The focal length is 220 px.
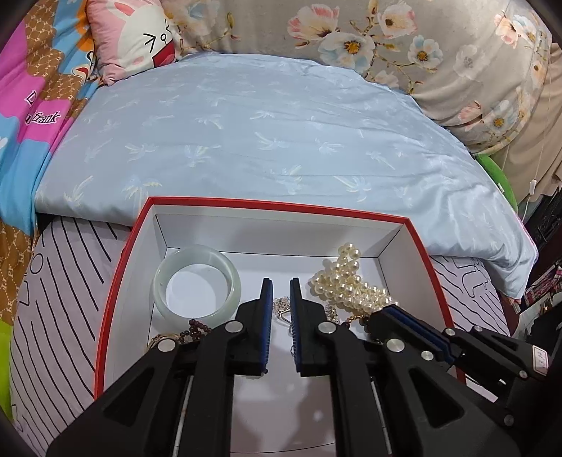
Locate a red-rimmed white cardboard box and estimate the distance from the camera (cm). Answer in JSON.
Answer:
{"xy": [122, 259], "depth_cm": 11.3}

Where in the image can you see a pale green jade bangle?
[196,280]

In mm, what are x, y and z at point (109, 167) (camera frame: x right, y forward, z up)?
(-197, 190, 70)

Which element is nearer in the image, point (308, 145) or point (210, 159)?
point (210, 159)

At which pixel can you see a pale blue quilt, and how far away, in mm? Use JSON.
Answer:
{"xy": [263, 129], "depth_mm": 293}

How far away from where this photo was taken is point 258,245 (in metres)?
0.194

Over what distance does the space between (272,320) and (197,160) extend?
181 mm

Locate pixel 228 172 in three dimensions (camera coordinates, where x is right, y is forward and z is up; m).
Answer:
(-0.054, 0.221, 0.058)

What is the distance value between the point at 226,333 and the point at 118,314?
0.267ft

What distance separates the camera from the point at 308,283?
196 millimetres

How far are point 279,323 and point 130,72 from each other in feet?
2.431

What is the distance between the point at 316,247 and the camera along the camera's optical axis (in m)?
0.203

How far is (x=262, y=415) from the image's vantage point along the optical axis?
11.7 cm

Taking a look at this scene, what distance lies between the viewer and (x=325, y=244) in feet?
0.659

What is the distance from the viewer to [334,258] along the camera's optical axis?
0.706 feet

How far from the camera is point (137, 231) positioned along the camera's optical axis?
0.131 metres

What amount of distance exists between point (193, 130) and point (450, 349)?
34.0 centimetres

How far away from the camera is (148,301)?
0.468 feet

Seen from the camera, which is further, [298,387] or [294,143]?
[294,143]

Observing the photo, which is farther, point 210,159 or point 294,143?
point 294,143
